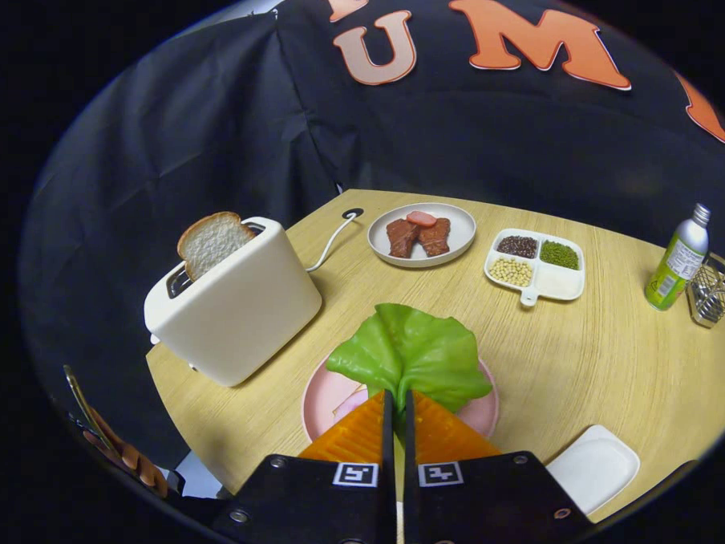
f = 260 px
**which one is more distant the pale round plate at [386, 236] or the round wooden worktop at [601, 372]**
pale round plate

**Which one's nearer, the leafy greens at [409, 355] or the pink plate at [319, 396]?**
leafy greens

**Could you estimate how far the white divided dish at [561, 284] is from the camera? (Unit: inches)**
11.9

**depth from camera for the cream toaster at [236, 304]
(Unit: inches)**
11.4

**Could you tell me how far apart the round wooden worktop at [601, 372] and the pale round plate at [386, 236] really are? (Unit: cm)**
46.5

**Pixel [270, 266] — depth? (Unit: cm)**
31.1

